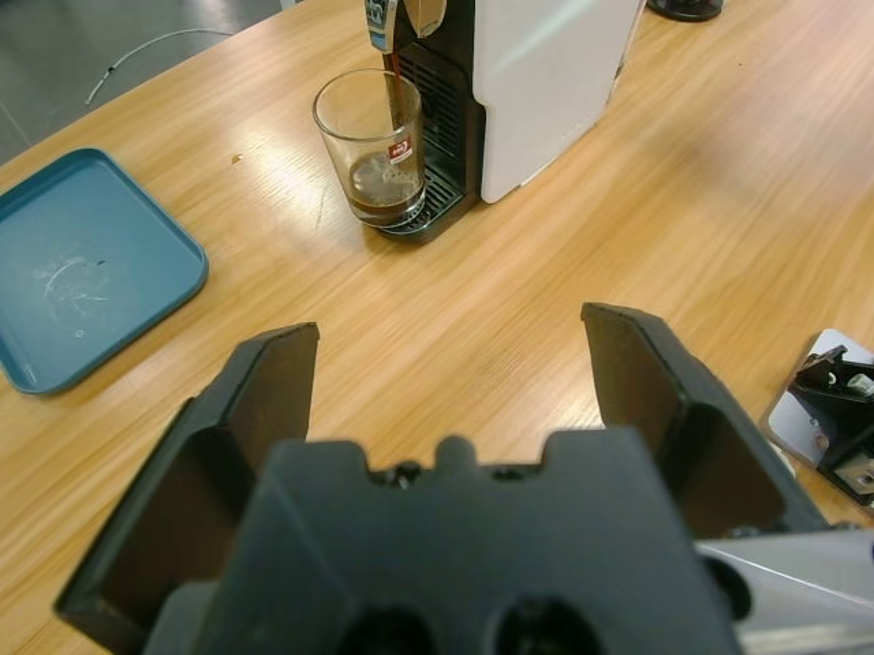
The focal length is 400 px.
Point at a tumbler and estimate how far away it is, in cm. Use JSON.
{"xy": [376, 142], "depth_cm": 25.7}
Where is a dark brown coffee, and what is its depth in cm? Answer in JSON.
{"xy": [381, 198], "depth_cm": 30.3}
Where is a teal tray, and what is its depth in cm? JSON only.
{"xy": [81, 268], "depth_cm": 34.4}
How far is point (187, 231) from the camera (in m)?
0.361
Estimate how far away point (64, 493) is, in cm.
26.9
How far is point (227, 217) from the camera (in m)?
0.366
